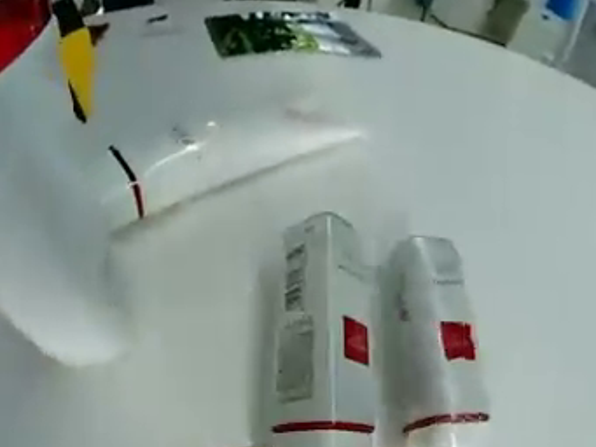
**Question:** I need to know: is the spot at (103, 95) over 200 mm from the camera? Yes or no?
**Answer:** yes

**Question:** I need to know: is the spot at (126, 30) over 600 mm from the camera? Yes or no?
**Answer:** no

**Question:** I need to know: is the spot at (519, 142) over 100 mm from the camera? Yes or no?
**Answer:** yes

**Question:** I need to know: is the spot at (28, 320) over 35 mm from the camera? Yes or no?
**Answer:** yes

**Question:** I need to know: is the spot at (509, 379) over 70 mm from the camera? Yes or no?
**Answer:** yes

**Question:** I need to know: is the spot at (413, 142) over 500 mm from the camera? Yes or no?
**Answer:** no

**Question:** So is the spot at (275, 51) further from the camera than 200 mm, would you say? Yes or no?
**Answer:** yes

